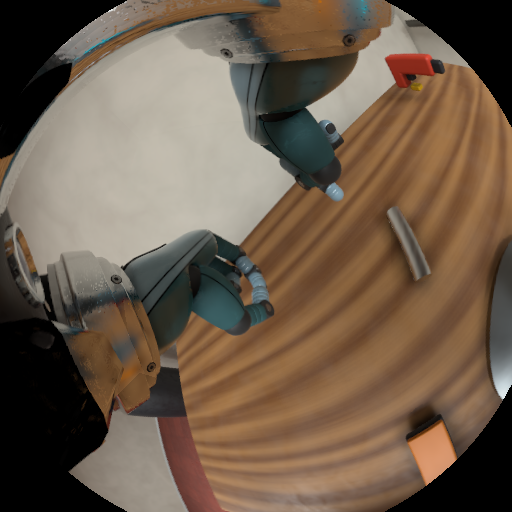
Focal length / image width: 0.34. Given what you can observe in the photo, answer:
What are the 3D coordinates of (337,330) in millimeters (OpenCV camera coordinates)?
(94, 86, 172)

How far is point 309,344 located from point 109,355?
21.3cm

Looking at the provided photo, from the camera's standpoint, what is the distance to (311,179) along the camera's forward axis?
88 mm

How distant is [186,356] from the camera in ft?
1.24

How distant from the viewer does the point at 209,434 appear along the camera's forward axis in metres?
0.21

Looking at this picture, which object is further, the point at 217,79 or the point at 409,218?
the point at 217,79

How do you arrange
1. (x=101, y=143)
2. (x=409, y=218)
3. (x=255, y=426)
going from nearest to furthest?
1. (x=409, y=218)
2. (x=255, y=426)
3. (x=101, y=143)

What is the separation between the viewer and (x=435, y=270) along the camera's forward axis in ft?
0.36

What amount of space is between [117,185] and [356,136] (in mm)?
904

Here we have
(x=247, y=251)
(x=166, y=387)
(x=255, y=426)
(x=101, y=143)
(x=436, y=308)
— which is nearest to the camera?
(x=436, y=308)

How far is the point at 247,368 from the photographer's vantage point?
0.24 metres

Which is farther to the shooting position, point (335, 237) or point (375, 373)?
point (335, 237)

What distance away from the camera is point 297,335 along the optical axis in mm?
206

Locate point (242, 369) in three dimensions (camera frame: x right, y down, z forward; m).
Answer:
(-0.022, 0.188, 0.242)

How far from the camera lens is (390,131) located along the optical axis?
191mm

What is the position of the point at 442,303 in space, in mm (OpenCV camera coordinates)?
(184, 47, 93)

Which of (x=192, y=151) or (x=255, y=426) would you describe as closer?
(x=255, y=426)

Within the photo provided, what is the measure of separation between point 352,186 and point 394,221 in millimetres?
107

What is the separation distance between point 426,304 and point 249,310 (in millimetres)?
176

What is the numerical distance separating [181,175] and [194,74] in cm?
47.8

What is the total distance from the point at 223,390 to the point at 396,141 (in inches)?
21.38

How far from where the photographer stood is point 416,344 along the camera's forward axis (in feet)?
0.33

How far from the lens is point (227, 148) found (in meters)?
0.66
